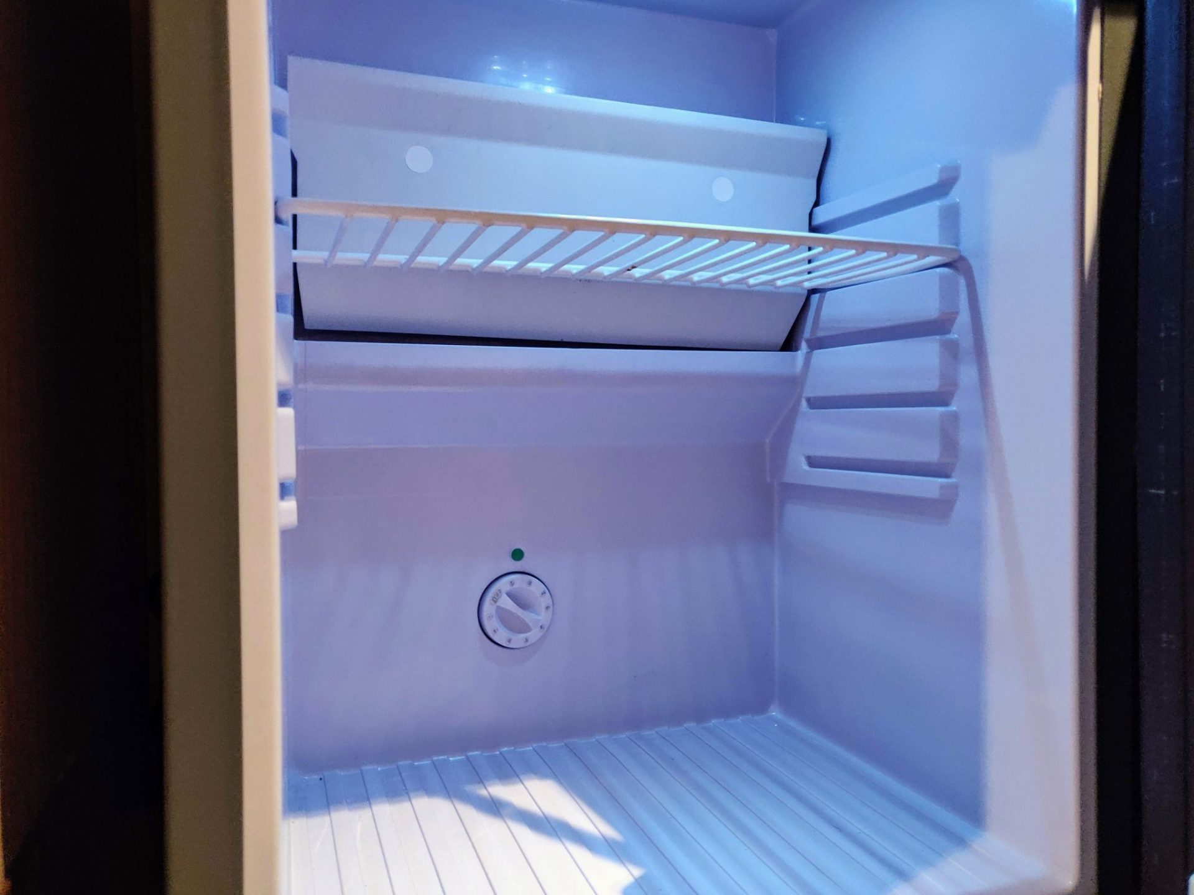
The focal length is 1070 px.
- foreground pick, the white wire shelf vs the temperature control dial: white wire shelf
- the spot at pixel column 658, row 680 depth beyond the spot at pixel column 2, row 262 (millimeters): 319
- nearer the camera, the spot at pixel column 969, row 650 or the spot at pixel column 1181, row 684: spot at pixel column 1181, row 684
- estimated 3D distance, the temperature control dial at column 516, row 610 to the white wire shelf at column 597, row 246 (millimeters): 217
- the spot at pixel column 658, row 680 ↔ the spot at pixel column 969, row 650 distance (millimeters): 205
